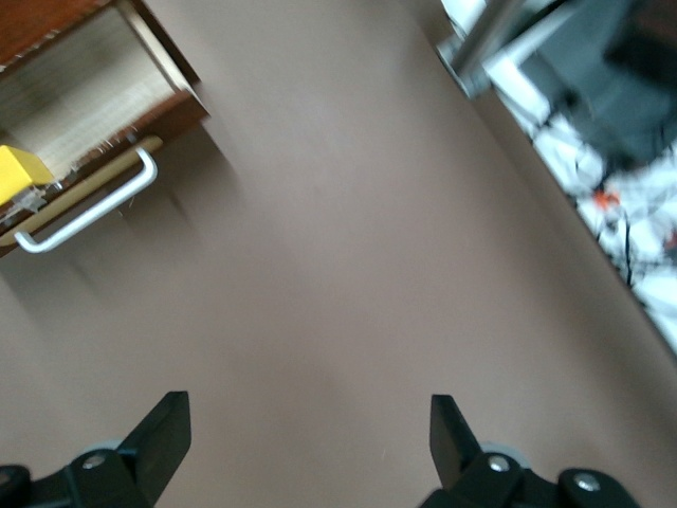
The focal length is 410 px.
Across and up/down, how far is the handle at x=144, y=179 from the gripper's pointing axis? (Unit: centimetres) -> 20.7 centimetres to the left, 11.0 centimetres up
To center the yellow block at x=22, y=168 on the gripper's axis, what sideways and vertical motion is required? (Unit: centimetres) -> 29.1 centimetres to the left, 11.6 centimetres up
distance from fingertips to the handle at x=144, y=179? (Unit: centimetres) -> 38.9 centimetres
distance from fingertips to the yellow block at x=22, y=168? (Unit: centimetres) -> 39.5 centimetres
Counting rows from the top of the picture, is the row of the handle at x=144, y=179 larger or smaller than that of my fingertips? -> smaller
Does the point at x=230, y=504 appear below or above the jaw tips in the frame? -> below
